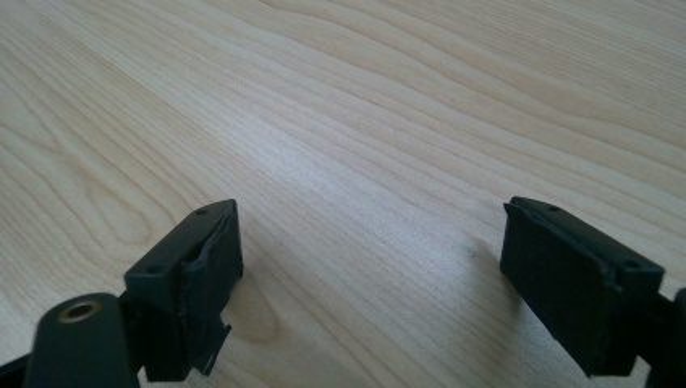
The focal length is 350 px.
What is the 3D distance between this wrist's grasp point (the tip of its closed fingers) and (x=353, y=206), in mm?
6

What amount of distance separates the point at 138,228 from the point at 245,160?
40 millimetres

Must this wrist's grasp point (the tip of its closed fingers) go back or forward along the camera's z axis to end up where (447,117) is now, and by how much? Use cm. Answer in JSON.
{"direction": "forward", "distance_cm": 2.0}

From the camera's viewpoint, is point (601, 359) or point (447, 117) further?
point (447, 117)

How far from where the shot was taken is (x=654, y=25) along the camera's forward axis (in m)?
0.159

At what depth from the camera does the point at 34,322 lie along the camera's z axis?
96 mm

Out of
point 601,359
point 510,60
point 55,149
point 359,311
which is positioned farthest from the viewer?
point 510,60

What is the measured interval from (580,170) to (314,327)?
0.339 feet

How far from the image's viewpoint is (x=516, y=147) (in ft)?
0.412

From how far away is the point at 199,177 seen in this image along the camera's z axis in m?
0.119

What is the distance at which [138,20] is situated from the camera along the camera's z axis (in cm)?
16.0

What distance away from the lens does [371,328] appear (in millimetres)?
96

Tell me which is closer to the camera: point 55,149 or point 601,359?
point 601,359

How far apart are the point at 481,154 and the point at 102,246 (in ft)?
0.417

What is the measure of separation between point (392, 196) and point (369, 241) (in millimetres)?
18

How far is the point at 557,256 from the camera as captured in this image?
0.228 ft

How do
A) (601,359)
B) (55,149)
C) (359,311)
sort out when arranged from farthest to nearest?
(55,149), (359,311), (601,359)

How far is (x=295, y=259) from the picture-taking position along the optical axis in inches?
4.14

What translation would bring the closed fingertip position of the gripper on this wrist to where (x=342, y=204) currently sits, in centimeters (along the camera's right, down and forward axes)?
(-0.9, -0.3, 0.2)

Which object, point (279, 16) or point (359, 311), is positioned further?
point (279, 16)

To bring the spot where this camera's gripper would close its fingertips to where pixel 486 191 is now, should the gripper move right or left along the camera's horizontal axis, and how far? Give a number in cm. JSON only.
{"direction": "right", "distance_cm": 3.9}

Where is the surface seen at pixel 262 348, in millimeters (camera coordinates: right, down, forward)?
(-21, 41, 93)

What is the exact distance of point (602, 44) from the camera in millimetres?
153

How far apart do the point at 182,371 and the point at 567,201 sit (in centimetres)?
11.9

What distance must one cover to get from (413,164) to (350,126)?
2.7 cm

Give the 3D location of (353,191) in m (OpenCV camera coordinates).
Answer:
(0.004, -0.001, 0.116)

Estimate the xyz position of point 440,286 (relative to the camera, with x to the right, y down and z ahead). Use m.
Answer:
(0.028, 0.027, 0.101)
